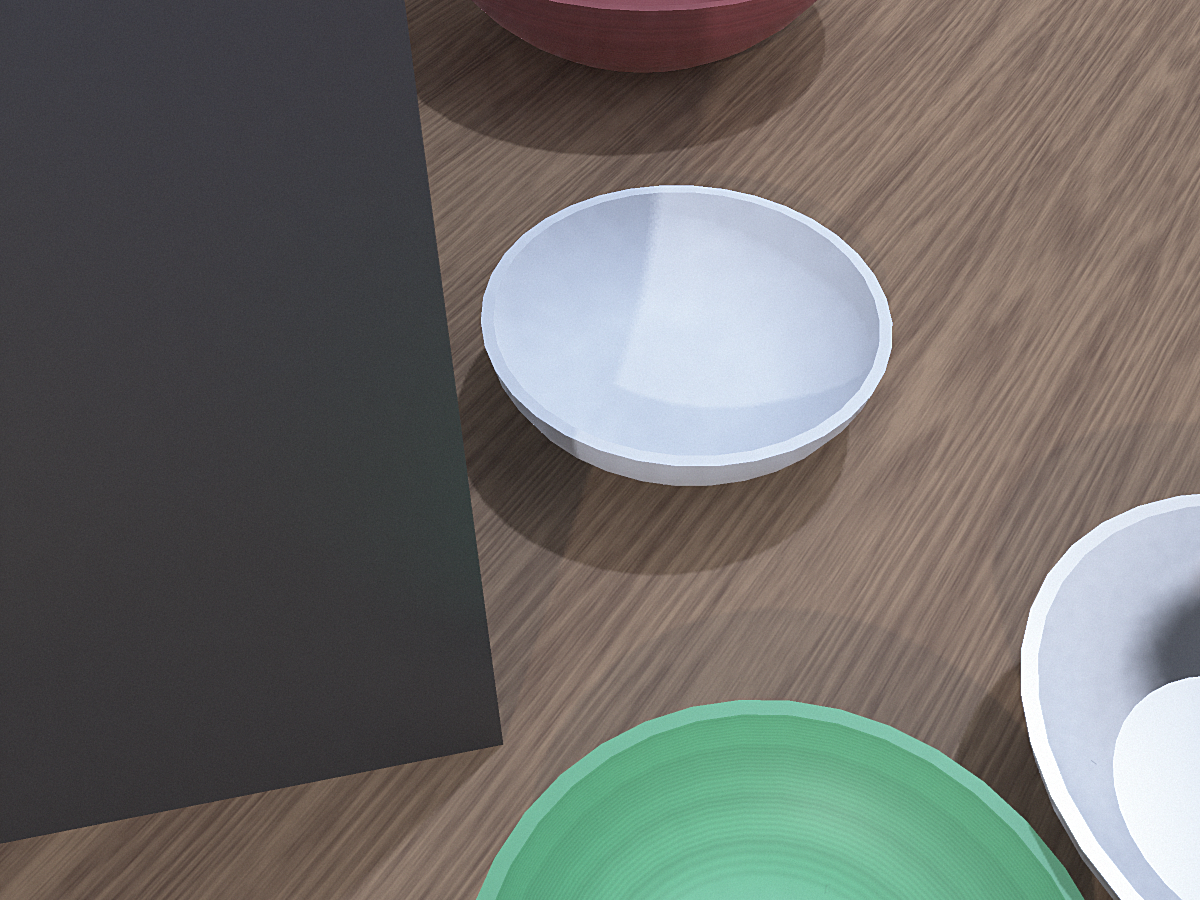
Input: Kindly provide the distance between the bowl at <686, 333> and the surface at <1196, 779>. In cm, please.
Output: 15.8 centimetres
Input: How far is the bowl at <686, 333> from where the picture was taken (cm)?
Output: 30.8 centimetres
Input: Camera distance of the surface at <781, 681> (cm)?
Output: 24.4 centimetres
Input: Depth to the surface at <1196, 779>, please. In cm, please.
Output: 22.6 centimetres
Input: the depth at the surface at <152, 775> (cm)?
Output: 21.4 centimetres
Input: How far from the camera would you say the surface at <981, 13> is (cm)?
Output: 42.7 centimetres
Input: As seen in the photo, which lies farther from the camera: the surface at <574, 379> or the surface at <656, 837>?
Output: the surface at <574, 379>
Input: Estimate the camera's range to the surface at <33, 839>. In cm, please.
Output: 22.1 centimetres
